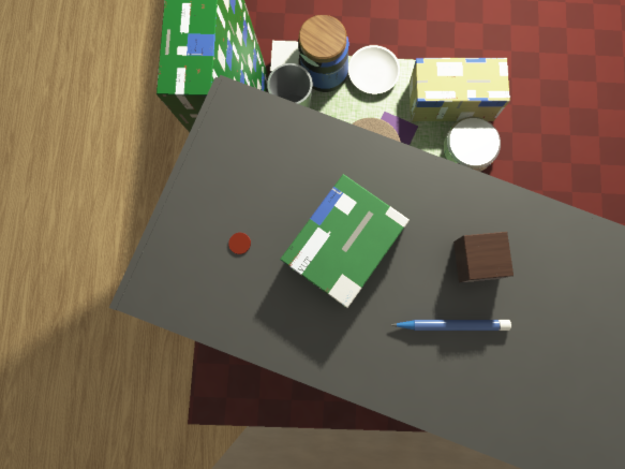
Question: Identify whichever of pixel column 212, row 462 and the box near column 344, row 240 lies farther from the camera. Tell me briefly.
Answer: Pixel column 212, row 462 sits farther back.

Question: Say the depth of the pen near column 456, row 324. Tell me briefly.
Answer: Maybe 15.8 inches.

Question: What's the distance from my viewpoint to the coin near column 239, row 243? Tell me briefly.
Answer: The coin near column 239, row 243 sits about 16.9 inches away.

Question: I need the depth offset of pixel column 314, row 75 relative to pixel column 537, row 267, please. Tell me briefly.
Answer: 13.2 inches farther.

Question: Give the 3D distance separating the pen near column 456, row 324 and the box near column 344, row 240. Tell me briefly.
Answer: Estimated: 4.6 inches.

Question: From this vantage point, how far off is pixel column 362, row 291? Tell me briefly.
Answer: It's 16.5 inches away.

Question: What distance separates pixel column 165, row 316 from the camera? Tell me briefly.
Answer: 16.8 inches, roughly.

